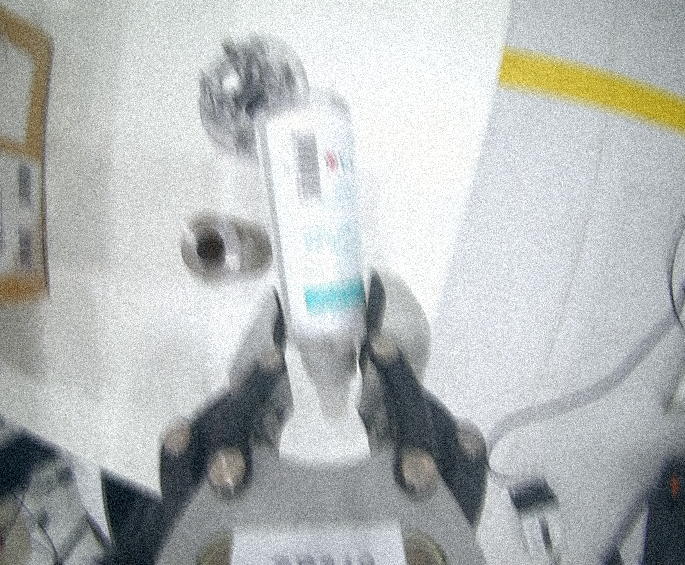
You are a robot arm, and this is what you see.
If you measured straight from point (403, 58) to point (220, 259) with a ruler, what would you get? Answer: ~7.0 in.
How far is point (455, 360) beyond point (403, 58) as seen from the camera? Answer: ~21.6 in.
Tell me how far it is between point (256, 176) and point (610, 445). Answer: ~44.9 in.
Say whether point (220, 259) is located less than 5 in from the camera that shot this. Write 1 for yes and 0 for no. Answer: 0
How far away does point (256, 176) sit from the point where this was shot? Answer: ~7.3 in.
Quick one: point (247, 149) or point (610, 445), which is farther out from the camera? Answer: Point (610, 445).
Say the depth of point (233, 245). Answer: ~5.7 in.
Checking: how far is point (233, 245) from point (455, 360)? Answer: ~28.5 in.
